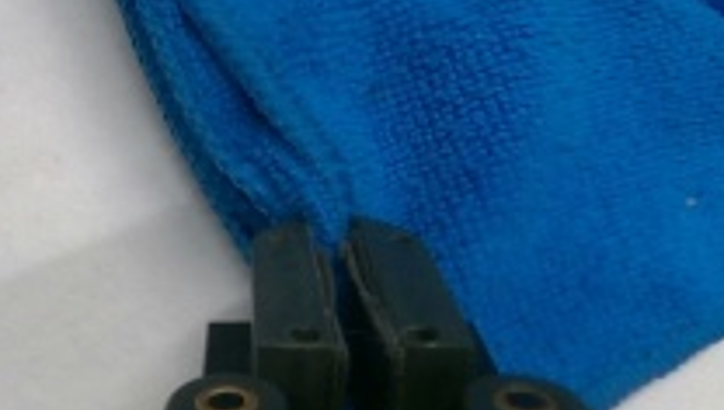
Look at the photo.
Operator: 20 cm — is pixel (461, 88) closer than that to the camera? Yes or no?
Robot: yes
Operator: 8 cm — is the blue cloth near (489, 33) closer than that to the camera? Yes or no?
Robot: no
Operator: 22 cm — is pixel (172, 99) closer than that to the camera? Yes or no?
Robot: yes
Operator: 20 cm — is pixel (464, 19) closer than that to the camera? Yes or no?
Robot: yes
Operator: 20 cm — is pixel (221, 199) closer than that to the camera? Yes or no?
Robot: yes
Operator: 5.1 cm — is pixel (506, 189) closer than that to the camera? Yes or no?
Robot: no
